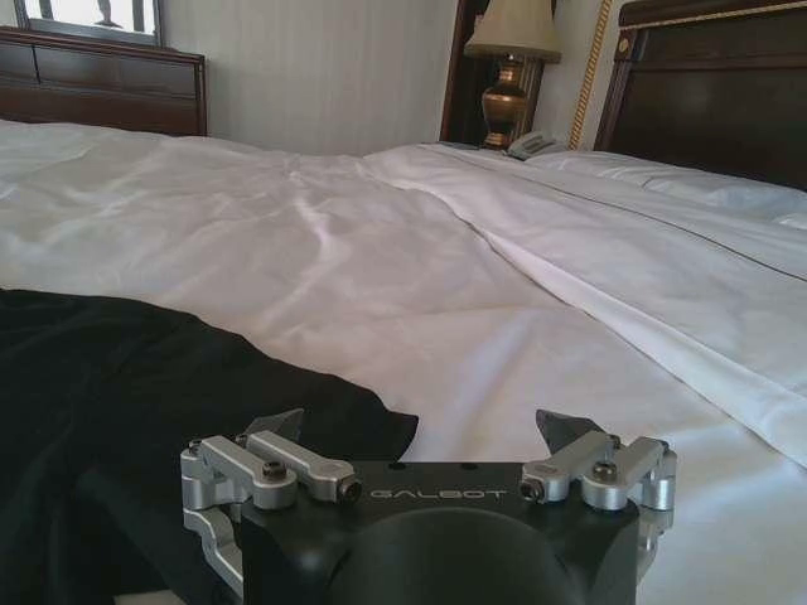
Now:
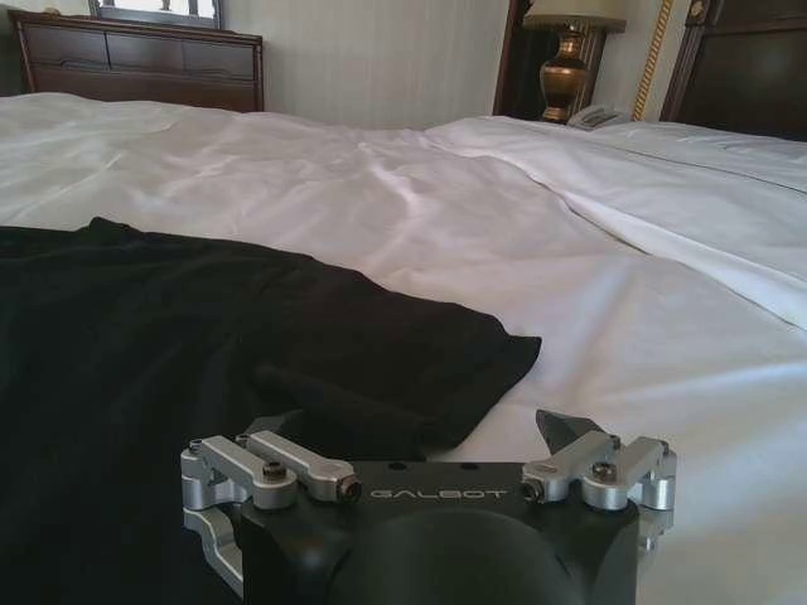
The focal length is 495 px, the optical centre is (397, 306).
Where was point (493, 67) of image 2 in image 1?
[440, 91]
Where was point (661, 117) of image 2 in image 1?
[595, 146]
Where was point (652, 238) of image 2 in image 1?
[562, 285]
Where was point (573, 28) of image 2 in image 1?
[512, 58]
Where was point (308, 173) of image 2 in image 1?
[222, 210]
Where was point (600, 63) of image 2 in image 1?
[539, 92]
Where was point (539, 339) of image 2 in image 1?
[415, 418]
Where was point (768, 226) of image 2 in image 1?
[668, 275]
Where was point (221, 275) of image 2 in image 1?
[80, 345]
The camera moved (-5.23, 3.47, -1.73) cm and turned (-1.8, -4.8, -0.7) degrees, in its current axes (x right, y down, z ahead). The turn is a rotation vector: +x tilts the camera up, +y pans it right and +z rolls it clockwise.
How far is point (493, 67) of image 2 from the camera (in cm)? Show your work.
Same point in image 1: (440, 91)
Lens distortion: small
Corrected for the turn = (440, 91) rotated by (1.8, 4.8, 0.7) degrees = (486, 71)
Parallax in x = 486 - 493 = -7 px, too small to triangulate
Estimated depth ≈ 313.8 cm
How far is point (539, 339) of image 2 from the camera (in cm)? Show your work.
Same point in image 1: (415, 418)
Lens distortion: small
Corrected for the turn = (415, 418) rotated by (1.8, 4.8, 0.7) degrees = (455, 403)
Parallax in x = 455 - 539 = -84 px
Pixels from centre = 455 - 397 = 58 px
Depth = (focal length · move right - pixels from centre · move ahead) / parallax = (495 · (-5.23) - 58 · (-1.73)) / (-84) = (-2588.85 - (-100.34)) / (-84) = -2488.51 / (-84) = 29.6 cm
